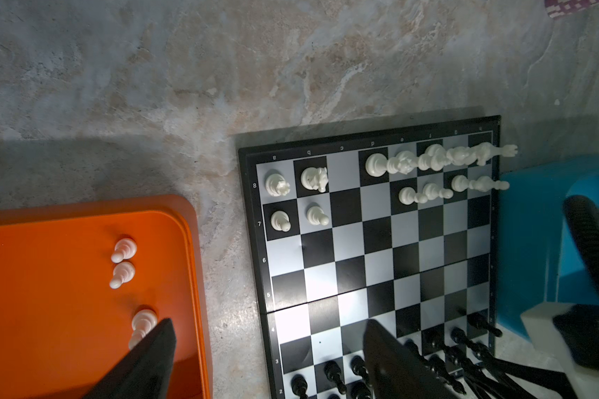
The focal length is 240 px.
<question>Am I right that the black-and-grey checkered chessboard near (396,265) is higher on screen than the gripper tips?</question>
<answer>Yes.</answer>
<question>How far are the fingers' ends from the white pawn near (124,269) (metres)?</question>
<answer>Roughly 0.153m.</answer>
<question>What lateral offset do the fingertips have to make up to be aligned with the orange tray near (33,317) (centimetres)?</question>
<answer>Left 18.8cm.</answer>
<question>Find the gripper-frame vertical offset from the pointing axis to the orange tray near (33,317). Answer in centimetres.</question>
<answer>Down 8.1cm.</answer>
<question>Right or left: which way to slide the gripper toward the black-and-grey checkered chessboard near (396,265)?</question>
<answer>Right.</answer>
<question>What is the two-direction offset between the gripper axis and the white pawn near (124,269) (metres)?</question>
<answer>Left 0.116m; down 0.050m.</answer>
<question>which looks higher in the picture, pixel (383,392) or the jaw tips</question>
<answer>The jaw tips.</answer>
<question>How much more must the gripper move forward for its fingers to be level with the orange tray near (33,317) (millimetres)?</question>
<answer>Roughly 70mm.</answer>
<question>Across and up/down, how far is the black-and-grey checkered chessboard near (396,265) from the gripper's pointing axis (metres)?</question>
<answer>Right 0.134m; down 0.082m.</answer>
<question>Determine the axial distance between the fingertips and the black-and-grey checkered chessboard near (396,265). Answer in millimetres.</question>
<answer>Roughly 124mm.</answer>
